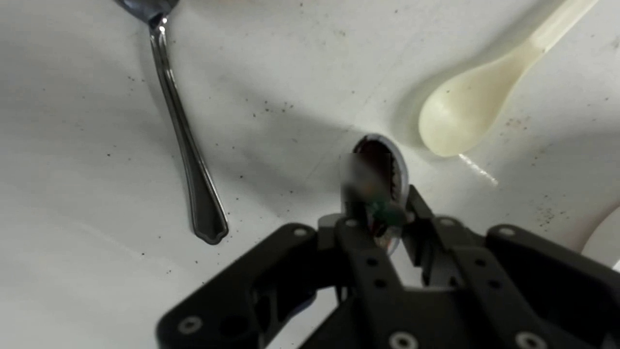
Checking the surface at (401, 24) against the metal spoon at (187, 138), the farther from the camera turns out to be the metal spoon at (187, 138).
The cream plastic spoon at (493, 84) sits 17 cm from the camera.
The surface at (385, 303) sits 8 cm from the camera.
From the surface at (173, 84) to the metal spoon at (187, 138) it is 3 cm.
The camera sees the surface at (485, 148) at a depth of 19 cm.
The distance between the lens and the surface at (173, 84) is 19 cm.
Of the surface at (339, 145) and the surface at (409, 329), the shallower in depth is the surface at (409, 329).
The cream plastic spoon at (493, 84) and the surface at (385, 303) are 14 cm apart.
